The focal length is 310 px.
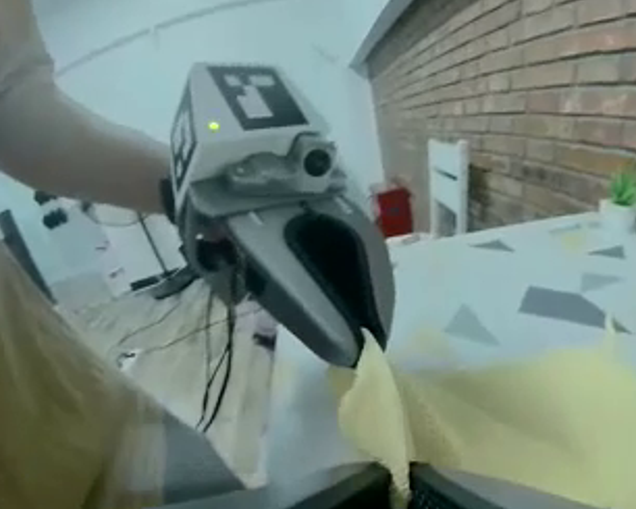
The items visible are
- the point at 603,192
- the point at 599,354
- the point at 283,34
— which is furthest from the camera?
the point at 283,34

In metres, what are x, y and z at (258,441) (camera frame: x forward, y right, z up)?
(1.081, -0.257, -0.692)

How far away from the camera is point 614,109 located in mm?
381

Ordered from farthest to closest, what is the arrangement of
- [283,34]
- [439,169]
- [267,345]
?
[283,34]
[267,345]
[439,169]

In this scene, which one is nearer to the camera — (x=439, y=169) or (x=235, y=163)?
(x=235, y=163)

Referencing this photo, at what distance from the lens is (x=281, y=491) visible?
0.241 ft

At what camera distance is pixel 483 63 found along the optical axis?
2.576 ft

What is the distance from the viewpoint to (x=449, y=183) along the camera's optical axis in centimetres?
104.9

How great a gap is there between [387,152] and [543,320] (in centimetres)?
220.5

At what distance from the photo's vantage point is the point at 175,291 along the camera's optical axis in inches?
102.29

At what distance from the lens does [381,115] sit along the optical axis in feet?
7.203

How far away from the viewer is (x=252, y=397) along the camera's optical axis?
4.289ft

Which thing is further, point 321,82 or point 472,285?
point 321,82

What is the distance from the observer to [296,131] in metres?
0.193

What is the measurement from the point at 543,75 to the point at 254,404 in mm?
1481

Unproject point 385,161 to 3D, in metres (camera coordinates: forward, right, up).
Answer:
(2.371, 0.493, 0.729)

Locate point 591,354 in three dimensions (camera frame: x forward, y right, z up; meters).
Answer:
(0.183, 0.221, -0.076)

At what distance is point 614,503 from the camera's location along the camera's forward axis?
0.277 ft

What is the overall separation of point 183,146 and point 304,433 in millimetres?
207

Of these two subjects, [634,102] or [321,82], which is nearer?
[634,102]

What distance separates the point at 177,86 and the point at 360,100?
1415mm

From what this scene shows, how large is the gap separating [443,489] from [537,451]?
0.129m

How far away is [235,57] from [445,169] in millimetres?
2070
